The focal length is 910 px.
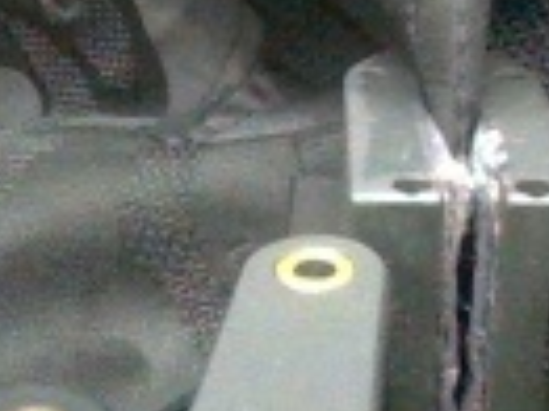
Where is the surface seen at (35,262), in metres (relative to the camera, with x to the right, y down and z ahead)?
(-0.026, 0.006, 0.104)

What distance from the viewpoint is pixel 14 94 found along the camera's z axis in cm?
15.0

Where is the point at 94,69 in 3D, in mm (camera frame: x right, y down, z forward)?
(-28, -22, 143)

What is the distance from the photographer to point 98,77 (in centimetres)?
14.3

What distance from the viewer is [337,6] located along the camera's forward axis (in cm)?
11.8

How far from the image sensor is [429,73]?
100mm

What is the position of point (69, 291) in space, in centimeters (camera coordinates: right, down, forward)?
(-2.2, 0.9, 10.3)

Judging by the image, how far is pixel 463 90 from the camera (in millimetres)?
96

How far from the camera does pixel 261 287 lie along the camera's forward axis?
0.075m

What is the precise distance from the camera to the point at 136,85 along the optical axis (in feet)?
0.459

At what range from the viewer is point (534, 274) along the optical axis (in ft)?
0.271

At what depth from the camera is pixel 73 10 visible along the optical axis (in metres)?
0.143
